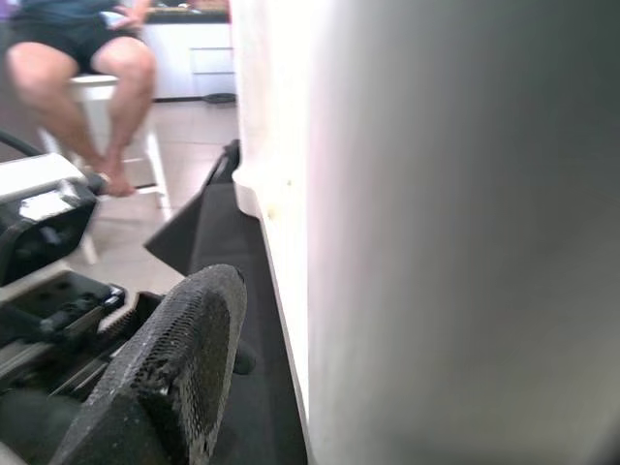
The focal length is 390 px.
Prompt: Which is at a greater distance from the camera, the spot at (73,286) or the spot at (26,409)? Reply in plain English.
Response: Comparing the spot at (26,409) and the spot at (73,286), the more distant object is the spot at (73,286).

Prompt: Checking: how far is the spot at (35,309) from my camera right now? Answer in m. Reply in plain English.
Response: From where the picture was taken, the spot at (35,309) is about 0.156 m away.

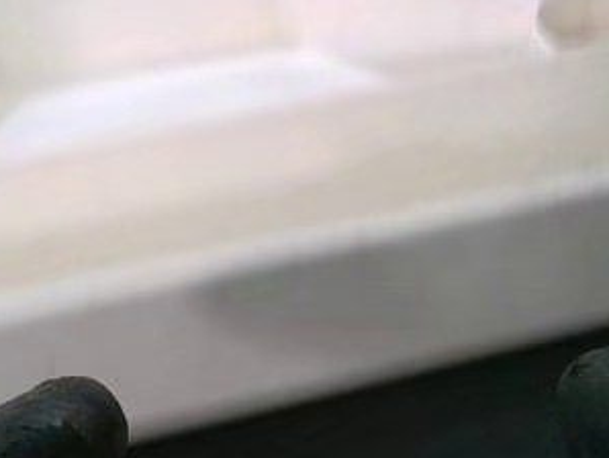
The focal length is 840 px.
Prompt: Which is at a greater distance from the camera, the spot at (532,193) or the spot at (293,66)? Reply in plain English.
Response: Comparing the spot at (293,66) and the spot at (532,193), the more distant object is the spot at (293,66).

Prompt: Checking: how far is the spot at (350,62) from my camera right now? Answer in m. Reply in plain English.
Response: From where the picture was taken, the spot at (350,62) is about 0.236 m away.

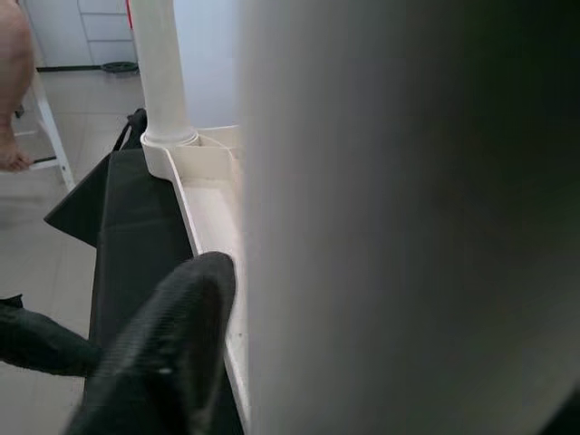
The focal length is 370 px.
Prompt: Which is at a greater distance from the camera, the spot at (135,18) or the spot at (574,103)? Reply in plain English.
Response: Comparing the spot at (574,103) and the spot at (135,18), the more distant object is the spot at (135,18).

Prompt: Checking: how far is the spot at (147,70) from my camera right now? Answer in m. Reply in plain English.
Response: From where the picture was taken, the spot at (147,70) is about 0.367 m away.

